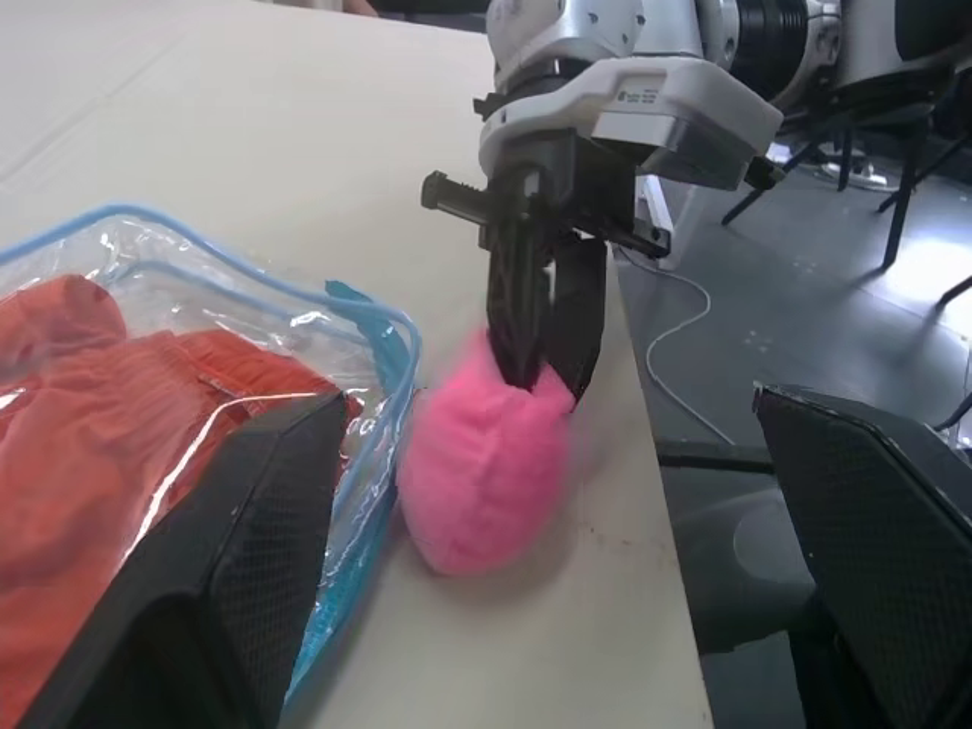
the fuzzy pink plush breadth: 5.4 centimeters
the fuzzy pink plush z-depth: 18.8 centimeters
